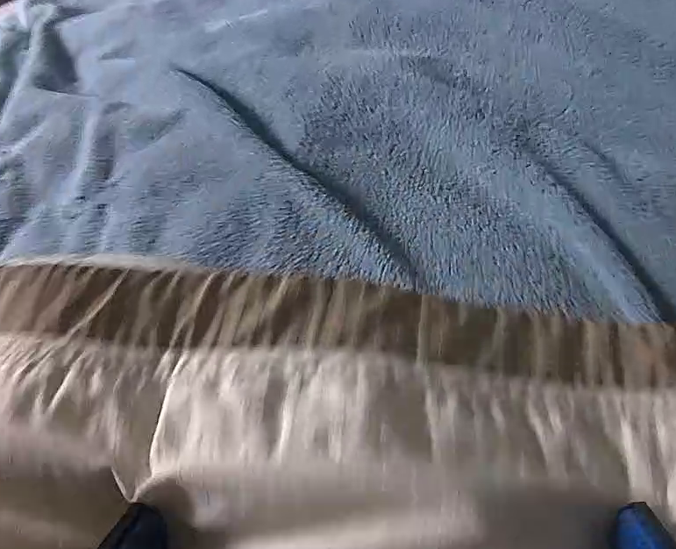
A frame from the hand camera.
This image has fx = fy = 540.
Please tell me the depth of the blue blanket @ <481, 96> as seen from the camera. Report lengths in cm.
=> approx. 24.0 centimetres
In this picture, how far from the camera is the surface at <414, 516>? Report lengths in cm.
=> approx. 10.5 centimetres
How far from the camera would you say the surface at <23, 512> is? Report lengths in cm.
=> approx. 11.4 centimetres
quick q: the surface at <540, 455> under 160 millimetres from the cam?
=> yes
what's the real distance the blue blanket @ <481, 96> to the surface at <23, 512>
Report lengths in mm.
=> approx. 242 millimetres
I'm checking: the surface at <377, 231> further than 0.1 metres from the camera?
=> yes
